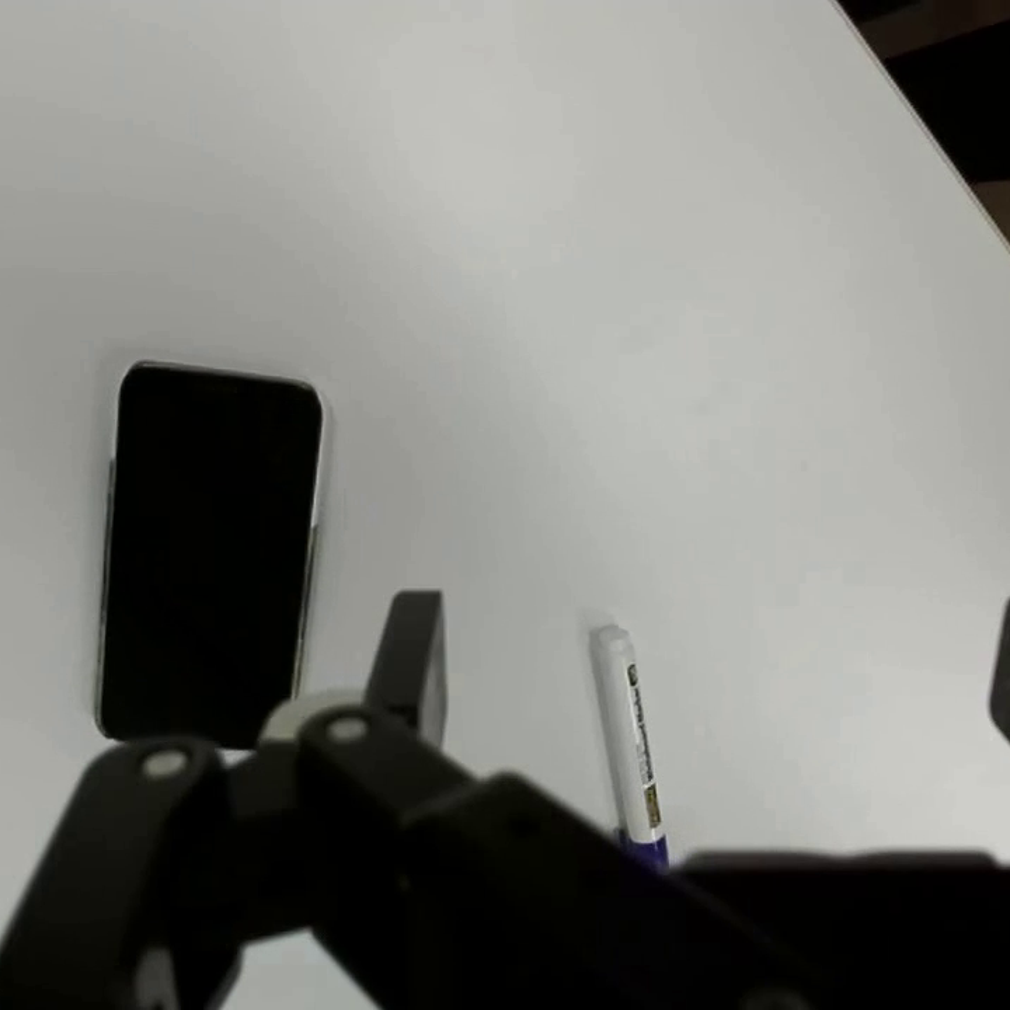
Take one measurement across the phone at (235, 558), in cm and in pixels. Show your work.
Physical size ≈ 7.4 cm
Opposite edges: (107, 548), (310, 564)
Size in pixels = √((310 - 107)² + (564 - 548)²) = 204 px
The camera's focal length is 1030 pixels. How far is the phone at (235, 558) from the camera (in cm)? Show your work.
Distance = focal length · physical size / size in pixels = 1030 · 7.4 / 204 = 37.4 cm
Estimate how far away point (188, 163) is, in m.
0.353
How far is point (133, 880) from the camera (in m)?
0.091
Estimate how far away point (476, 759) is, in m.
0.430
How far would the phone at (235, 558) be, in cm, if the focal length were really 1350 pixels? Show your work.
Distance = focal length · physical size / size in pixels = 1350 · 7.4 / 204 = 49.0 cm
